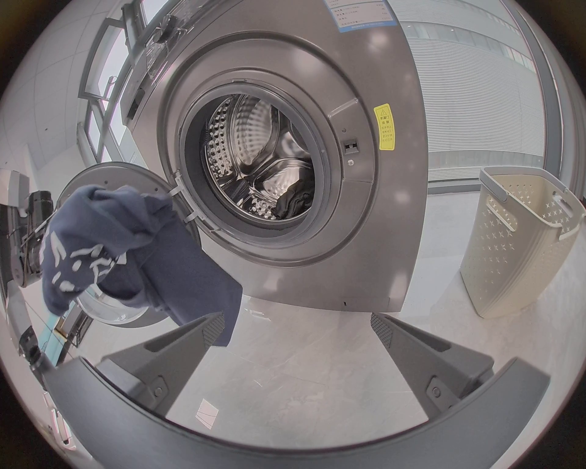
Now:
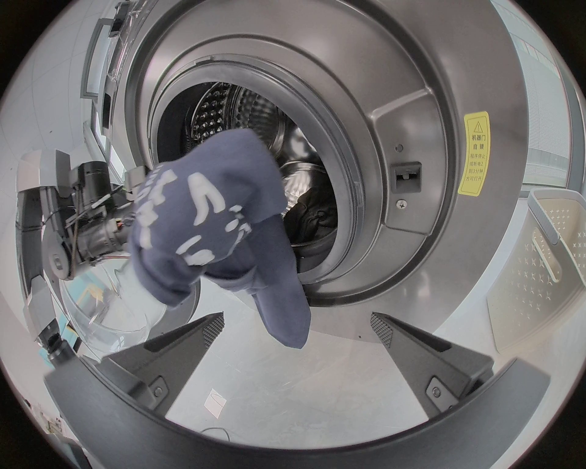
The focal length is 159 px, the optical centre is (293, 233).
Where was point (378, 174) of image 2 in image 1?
[335, 146]
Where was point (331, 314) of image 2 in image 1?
[318, 276]
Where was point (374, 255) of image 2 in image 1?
[341, 204]
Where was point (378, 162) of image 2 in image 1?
[334, 140]
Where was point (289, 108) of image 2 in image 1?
[287, 112]
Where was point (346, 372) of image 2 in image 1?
[336, 342]
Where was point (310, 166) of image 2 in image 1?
[297, 162]
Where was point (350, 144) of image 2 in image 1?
[319, 131]
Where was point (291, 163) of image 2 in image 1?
[282, 160]
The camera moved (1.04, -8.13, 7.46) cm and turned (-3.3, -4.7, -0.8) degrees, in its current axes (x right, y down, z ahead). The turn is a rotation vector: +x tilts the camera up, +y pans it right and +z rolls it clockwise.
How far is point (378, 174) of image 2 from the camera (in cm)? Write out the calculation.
Same point in image 1: (335, 146)
Lens distortion: too large to triangulate
Depth ≈ 10.1 cm
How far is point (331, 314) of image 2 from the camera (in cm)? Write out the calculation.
Same point in image 1: (318, 276)
Lens distortion: too large to triangulate
Depth ≈ 29.5 cm
